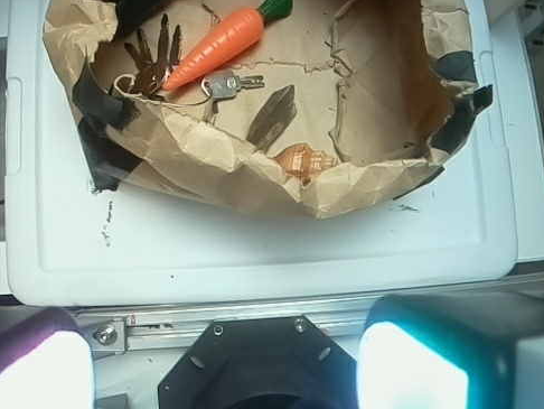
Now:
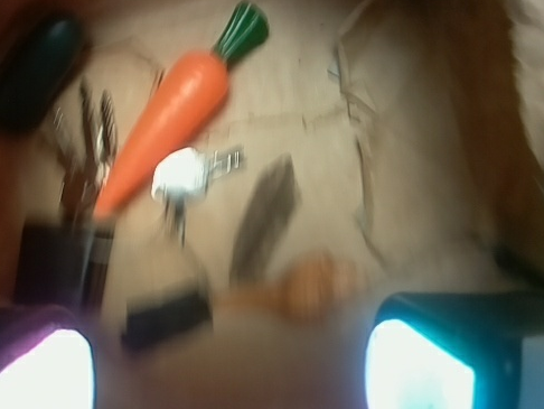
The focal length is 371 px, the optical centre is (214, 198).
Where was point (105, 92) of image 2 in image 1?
[178, 25]
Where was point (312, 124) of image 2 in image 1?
[310, 72]
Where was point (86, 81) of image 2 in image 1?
[167, 16]
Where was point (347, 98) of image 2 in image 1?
[334, 59]
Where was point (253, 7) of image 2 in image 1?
out of view
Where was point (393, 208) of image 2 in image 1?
[354, 130]
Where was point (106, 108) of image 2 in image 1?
[178, 34]
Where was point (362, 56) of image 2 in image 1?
[347, 36]
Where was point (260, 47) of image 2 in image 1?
[283, 19]
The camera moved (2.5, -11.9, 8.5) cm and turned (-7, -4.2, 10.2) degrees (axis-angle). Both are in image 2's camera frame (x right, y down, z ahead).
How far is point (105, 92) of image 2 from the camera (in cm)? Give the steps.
In image 1: (178, 25)
Lens distortion: small
With the camera's turn undone = (178, 25) rotated by (7, 4.2, -10.2) degrees = (168, -24)
Disparity in y = -24 - 92 = -116 px
Pixels from centre = -24 - 198 = -222 px
Depth = (focal length · move down - pixels from centre · move ahead) / disparity = (371 · (-11.9) - (-222) · 8.5) / (-116) = (-4414.9 - (-1887)) / (-116) = -2527.9 / (-116) = 21.8 cm
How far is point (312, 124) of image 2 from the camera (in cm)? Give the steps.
In image 1: (310, 72)
Lens distortion: small
With the camera's turn undone = (310, 72) rotated by (7, 4.2, -10.2) degrees = (316, -3)
Disparity in y = -3 - 124 = -127 px
Pixels from centre = -3 - 198 = -201 px
Depth = (focal length · move down - pixels from centre · move ahead) / disparity = (371 · (-11.9) - (-201) · 8.5) / (-127) = (-4414.9 - (-1708.5)) / (-127) = -2706.4 / (-127) = 21.3 cm
